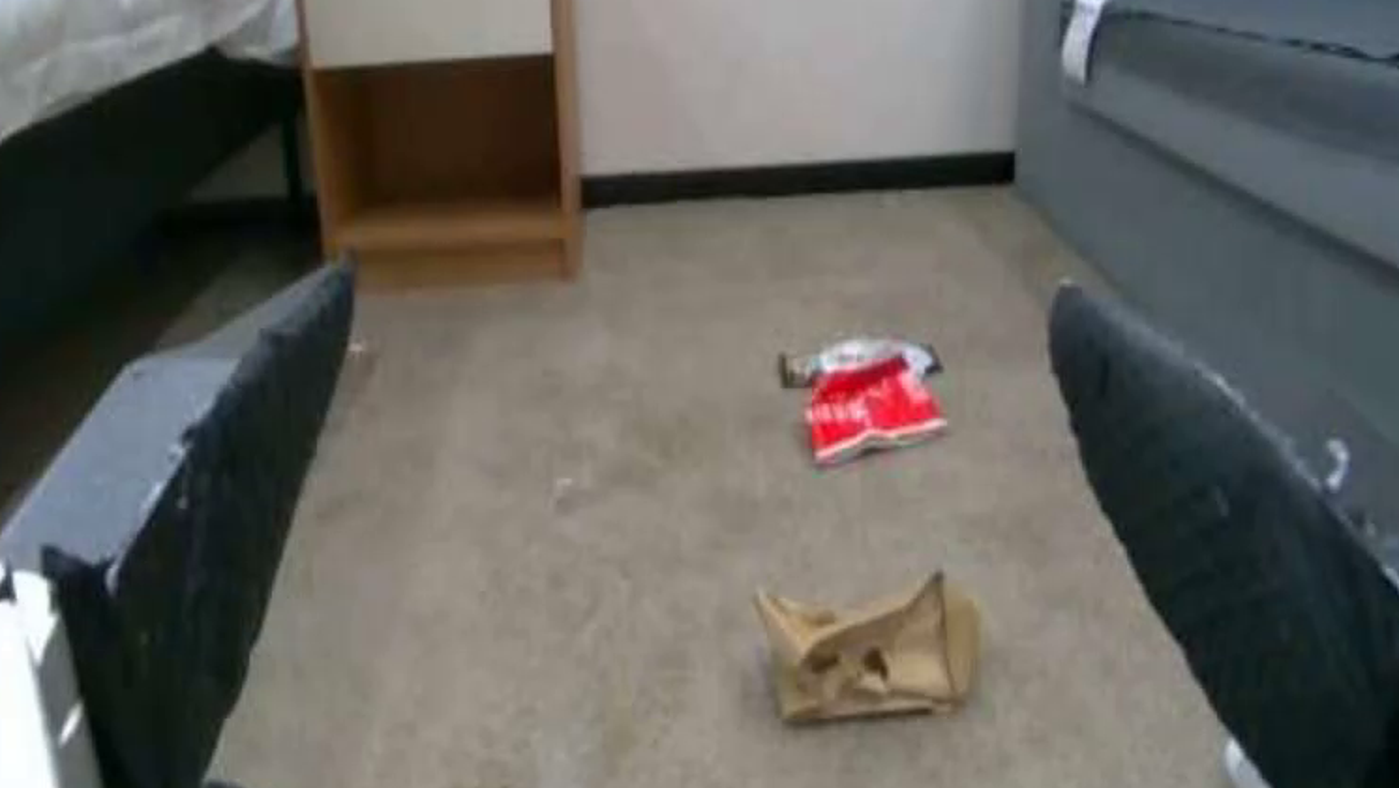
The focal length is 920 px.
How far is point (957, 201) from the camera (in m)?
1.72
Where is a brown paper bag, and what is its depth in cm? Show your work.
Position in the image: (886, 657)
Edge pixels: (773, 659), (978, 639)
Size in pixels = √((978 - 773)² + (659 - 639)²) = 206 px
Real size ≈ 16.9 cm
Distance from the camera = focal length · real size / size in pixels = 920 · 16.9 / 206 = 75.5 cm
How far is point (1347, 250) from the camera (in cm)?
84.5
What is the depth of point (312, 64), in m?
1.39
